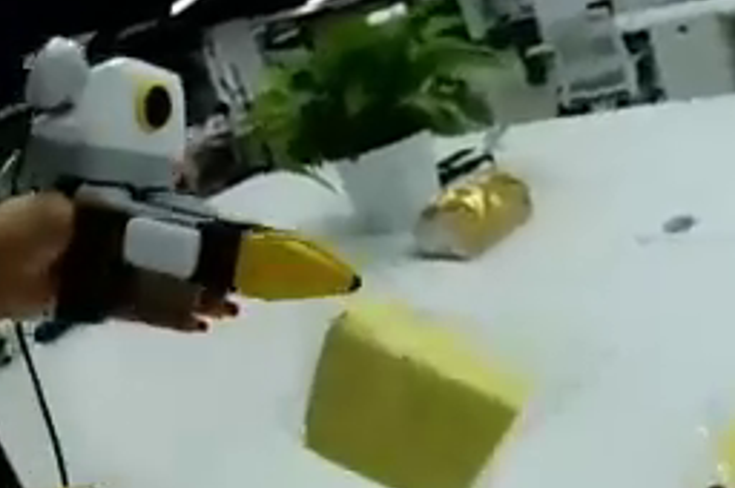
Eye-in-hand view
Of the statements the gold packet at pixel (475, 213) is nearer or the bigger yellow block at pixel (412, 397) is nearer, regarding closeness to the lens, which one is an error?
The gold packet is nearer.
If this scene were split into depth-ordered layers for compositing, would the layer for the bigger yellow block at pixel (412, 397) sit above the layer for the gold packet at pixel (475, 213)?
Yes.
